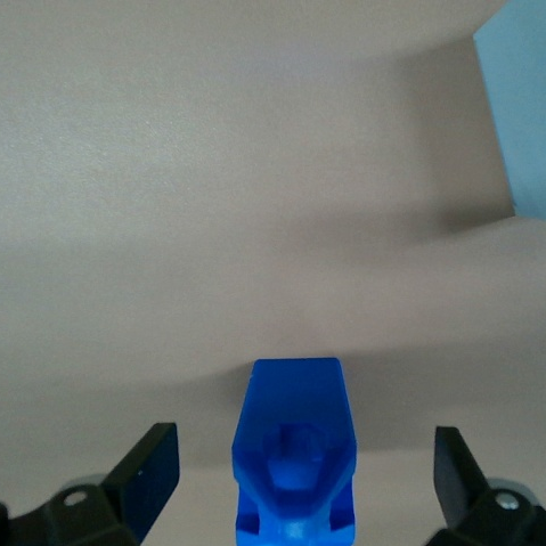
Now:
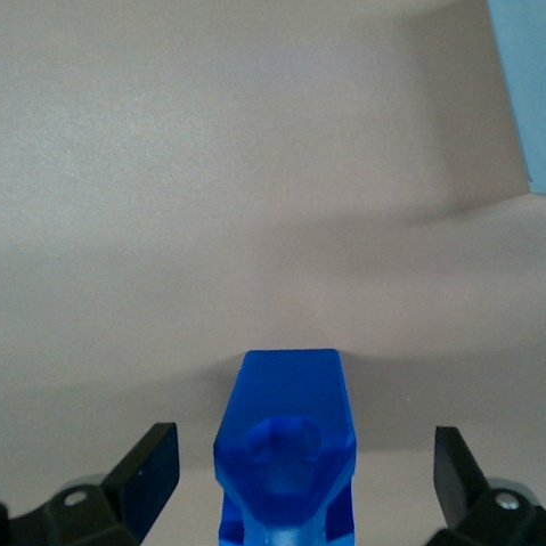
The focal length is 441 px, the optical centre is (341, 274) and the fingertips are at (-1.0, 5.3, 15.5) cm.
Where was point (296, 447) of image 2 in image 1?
[303, 449]
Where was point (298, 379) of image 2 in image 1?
[303, 385]
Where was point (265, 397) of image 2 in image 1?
[274, 402]
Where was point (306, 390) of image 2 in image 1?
[311, 396]
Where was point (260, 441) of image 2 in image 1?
[272, 444]
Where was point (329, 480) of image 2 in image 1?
[334, 478]
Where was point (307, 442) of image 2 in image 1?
[312, 445]
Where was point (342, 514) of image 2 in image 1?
[344, 507]
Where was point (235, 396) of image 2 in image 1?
[247, 403]
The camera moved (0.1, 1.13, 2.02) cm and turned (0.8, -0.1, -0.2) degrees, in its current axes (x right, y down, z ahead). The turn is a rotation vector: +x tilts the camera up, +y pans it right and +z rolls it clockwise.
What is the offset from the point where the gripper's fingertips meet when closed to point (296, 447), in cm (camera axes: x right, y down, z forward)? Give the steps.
Same point in image 1: (303, 449)
Lens distortion: small
Without the rotation = (303, 449) rotated by (-0.8, 0.1, 0.2) degrees = (303, 456)
Disparity in y = 456 - 447 = 9 px, too small to triangulate
Depth ≈ 14.9 cm
Right of the camera = (x - centre x) × depth / focal length = (296 - 341) × 14.9 / 441 = -1.5 cm
Down from the camera = (y - centre y) × depth / focal length = (447 - 274) × 14.9 / 441 = 5.8 cm
From the fingertips = (right, down, depth) - fingertips = (-1.5, 5.8, 14.9) - (-1.0, 5.3, 15.5) = (-0.5, 0.5, -0.6) cm
Between the fingers? yes
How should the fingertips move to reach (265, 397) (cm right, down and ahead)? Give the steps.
Same point in image 1: (274, 402)
Lens distortion: small, but the point shifts too little to triangulate reliably
Depth ≈ 16.9 cm
Right of the camera = (x - centre x) × depth / focal length = (265 - 341) × 16.9 / 441 = -2.9 cm
Down from the camera = (y - centre y) × depth / focal length = (397 - 274) × 16.9 / 441 = 4.7 cm
From the fingertips = (right, down, depth) - fingertips = (-2.9, 4.7, 16.9) - (-1.0, 5.3, 15.5) = (-1.9, -0.6, 1.4) cm
Between the fingers? maybe
